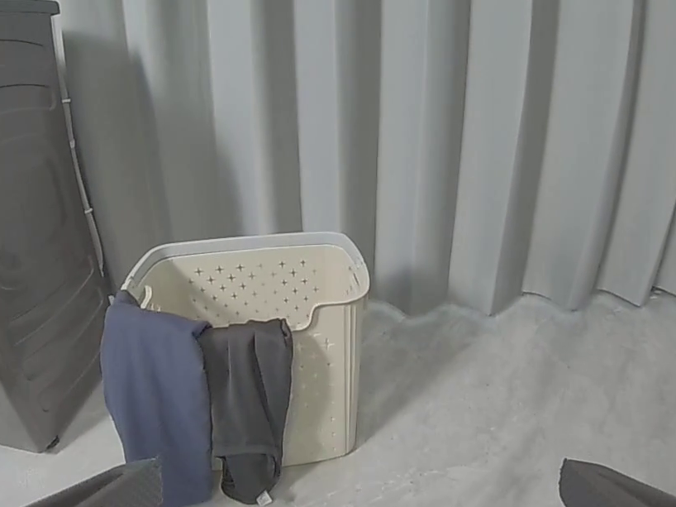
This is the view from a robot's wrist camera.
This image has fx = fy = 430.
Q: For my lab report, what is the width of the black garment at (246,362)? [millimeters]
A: Somewhere near 111 millimeters.
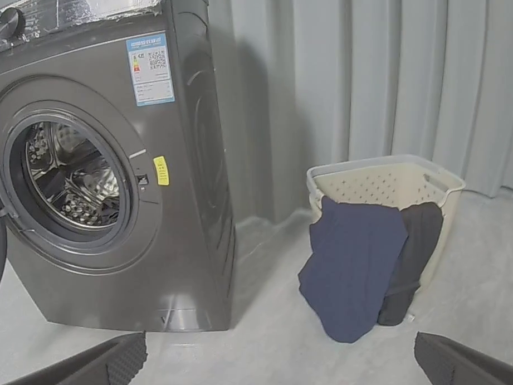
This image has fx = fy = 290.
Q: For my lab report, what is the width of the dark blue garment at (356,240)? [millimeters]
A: Somewhere near 191 millimeters.
